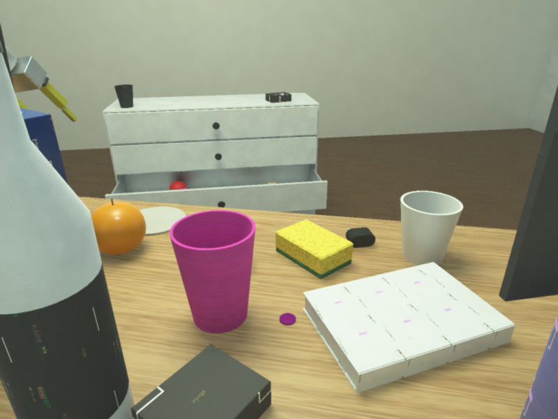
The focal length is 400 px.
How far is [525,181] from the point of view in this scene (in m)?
2.48

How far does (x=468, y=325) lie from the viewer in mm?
396

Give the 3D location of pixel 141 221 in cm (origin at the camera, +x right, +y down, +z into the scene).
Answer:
(-19.2, 1.6, 55.7)

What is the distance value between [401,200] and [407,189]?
1934 millimetres

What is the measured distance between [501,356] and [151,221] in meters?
0.51

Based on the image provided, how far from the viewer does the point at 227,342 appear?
1.342 feet

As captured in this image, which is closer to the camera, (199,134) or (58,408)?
(58,408)

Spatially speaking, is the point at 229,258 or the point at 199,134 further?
the point at 199,134

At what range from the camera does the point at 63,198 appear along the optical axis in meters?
0.23

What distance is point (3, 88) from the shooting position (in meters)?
0.20

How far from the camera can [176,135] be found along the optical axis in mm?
1525

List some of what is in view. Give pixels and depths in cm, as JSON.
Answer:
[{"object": "cup", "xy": [215, 268], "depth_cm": 37.5}, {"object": "charger", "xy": [360, 237], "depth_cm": 57.0}, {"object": "sponge", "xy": [314, 248], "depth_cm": 51.5}, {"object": "coin", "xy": [287, 319], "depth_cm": 43.7}]

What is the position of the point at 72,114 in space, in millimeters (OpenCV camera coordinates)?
(-404, -184, 777)

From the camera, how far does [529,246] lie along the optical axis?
299mm

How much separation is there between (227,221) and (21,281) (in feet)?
0.78

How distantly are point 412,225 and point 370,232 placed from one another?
78 millimetres

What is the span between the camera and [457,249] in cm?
57.2

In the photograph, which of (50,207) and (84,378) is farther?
(84,378)
